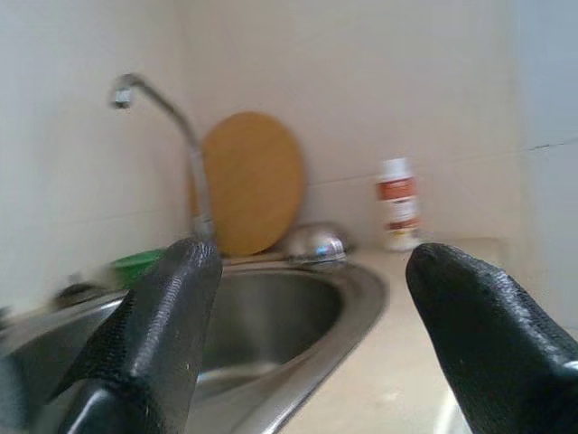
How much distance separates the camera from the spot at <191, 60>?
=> About 82.9 centimeters.
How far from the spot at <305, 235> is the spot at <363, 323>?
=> About 29.6 centimeters.
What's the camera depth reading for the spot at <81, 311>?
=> Around 48.7 centimeters.
